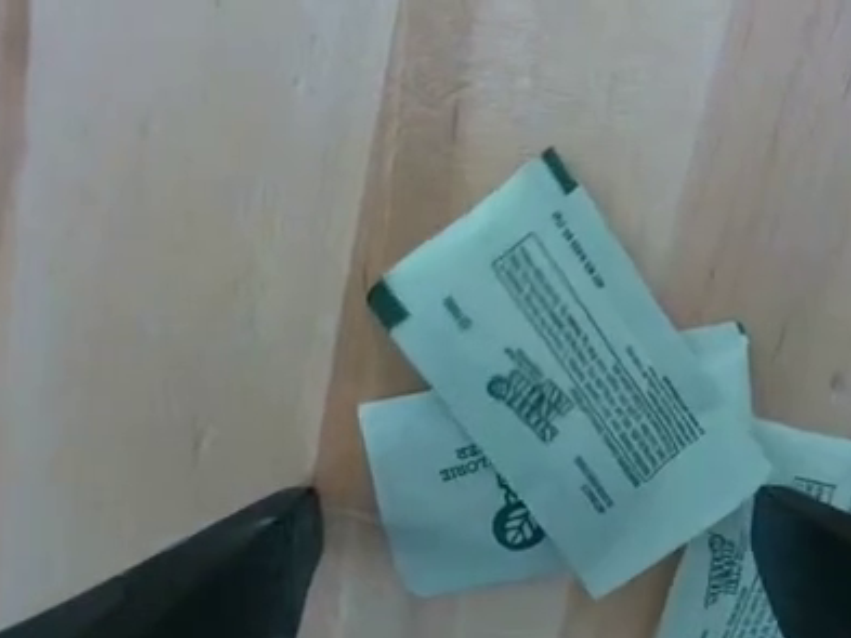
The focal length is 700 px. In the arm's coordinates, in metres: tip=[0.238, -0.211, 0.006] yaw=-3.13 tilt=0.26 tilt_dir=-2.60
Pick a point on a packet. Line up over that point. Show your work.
Packet: pixel (564, 368)
Going straight down, the gripper lands at: (536, 516)
Offset right in the picture ≈ 0.003 m
Offset up in the picture ≈ 0.024 m
Picture right, in the arm's axes = (cos(yaw), sin(yaw)) = (cos(-3.13), sin(-3.13)) = (-1.000, -0.012)
Picture up, in the arm's axes = (-sin(yaw), cos(yaw)) = (0.012, -1.000)
Move = offset right × picture right + offset up × picture up = 0.003 × (-1.000, -0.012) + 0.024 × (0.012, -1.000) = (-0.003, -0.024) m
New position = tip + move = (0.238, -0.211) + (-0.003, -0.024) = (0.235, -0.235) m
Distance to move = √((-0.003)² + (-0.024)²) = 0.024 m
Lined up before the move (within 0.02 m)? 0.024 ≥ 0.02, so no
